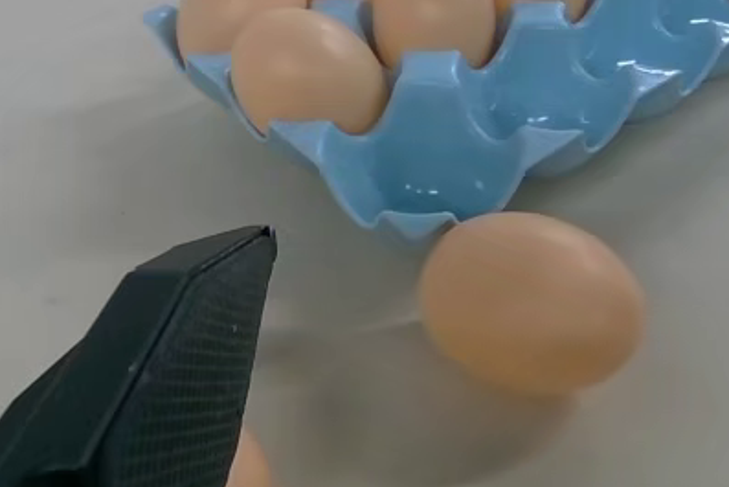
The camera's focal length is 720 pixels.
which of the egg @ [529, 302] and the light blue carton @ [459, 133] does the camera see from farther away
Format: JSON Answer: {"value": "light blue carton"}
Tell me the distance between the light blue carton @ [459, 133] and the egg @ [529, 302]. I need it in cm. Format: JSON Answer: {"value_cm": 6.7}
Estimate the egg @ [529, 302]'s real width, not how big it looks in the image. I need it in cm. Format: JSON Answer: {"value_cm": 4.5}
